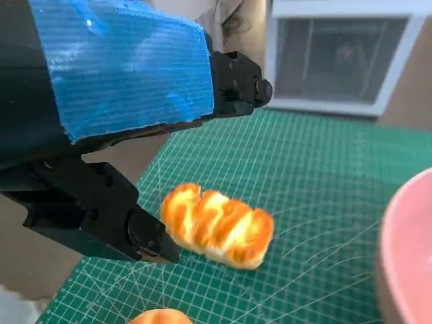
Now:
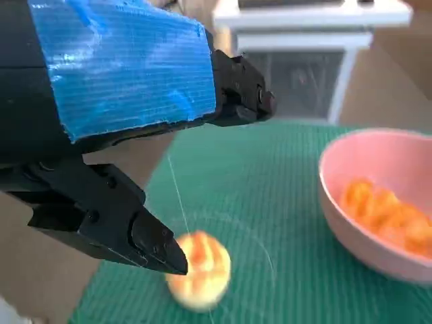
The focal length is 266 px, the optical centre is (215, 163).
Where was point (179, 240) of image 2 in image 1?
[137, 315]
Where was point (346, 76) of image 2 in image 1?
[407, 50]
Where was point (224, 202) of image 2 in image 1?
hidden
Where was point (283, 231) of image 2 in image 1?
[306, 300]
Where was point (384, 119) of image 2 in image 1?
out of view
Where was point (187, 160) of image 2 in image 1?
[184, 164]
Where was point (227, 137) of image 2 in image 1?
[242, 133]
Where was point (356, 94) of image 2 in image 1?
[413, 72]
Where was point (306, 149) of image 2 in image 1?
[353, 160]
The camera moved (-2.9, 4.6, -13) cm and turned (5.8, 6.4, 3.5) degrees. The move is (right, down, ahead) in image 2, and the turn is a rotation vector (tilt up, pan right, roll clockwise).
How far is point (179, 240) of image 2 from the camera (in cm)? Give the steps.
Same point in image 1: (137, 315)
Lens distortion: small
Without the rotation = (137, 315) rotated by (-5.8, -6.4, -3.5) degrees = (108, 366)
Shift in y = 366 - 240 = 126 px
Pixels from centre = 366 - 163 = 203 px
Depth = (focal length · move down - pixels from centre · move ahead) / shift = (266 · 4.6 - 203 · (-13)) / 126 = (1223.6 - (-2639)) / 126 = 3862.6 / 126 = 30.7 cm
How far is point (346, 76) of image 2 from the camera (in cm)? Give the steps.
Same point in image 1: (407, 50)
Lens distortion: small
Without the rotation = (407, 50) rotated by (-5.8, -6.4, -3.5) degrees = (354, 78)
Shift in x = 354 - 346 = 8 px, too small to triangulate
Estimated depth ≈ 130.7 cm
